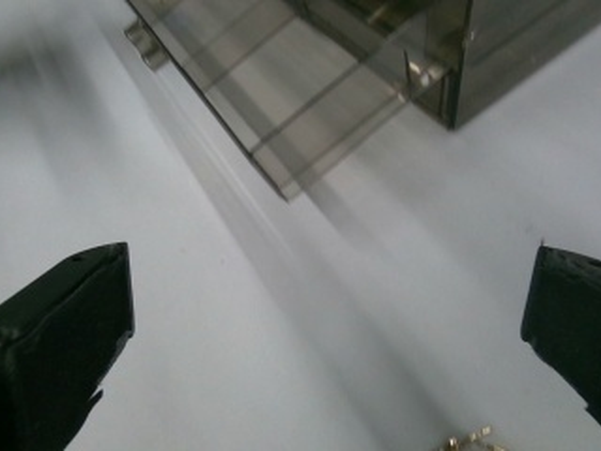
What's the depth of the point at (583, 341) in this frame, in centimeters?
7.3 cm.

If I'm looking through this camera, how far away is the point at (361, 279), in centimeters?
16.4 cm.

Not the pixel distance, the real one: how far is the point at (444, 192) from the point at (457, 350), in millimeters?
63 mm.

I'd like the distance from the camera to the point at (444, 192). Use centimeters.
17.1 cm.

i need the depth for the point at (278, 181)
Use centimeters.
14.5 cm.

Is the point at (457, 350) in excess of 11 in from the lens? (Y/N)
N.

